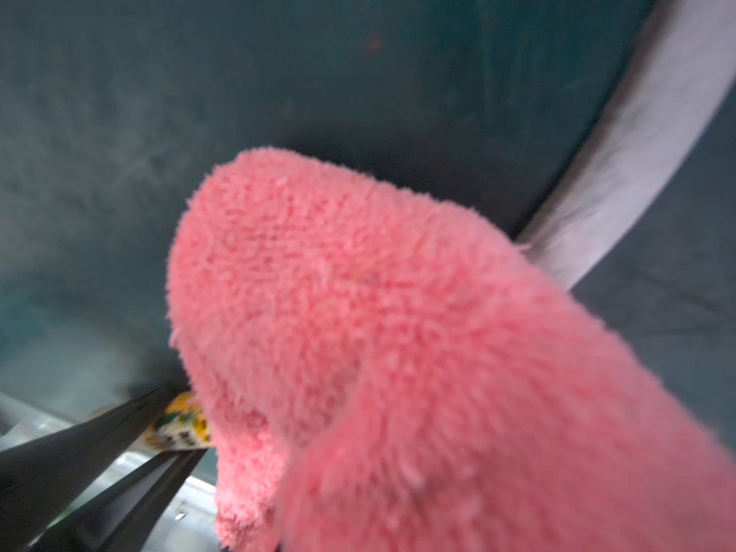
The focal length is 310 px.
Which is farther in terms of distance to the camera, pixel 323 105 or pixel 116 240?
pixel 116 240

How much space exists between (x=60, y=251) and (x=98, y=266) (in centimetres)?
1.8

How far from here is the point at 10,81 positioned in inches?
3.05

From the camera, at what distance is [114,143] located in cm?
8.0

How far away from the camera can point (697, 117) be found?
0.053 metres

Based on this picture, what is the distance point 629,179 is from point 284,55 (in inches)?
2.72

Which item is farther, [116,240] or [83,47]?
[116,240]

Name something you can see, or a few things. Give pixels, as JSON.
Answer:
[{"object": "rag", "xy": [376, 334]}]

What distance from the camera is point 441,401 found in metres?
0.069

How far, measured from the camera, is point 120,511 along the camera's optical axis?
0.116 metres

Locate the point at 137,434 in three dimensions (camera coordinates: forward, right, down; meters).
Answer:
(0.119, -0.092, 0.059)

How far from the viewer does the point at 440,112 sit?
6.0 cm

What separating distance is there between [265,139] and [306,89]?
15 millimetres

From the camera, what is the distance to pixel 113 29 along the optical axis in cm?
6.5

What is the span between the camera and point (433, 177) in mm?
68

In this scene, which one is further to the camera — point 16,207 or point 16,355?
point 16,355

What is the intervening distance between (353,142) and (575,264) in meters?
0.054

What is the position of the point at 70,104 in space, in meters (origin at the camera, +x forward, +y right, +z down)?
(0.077, -0.080, -0.043)
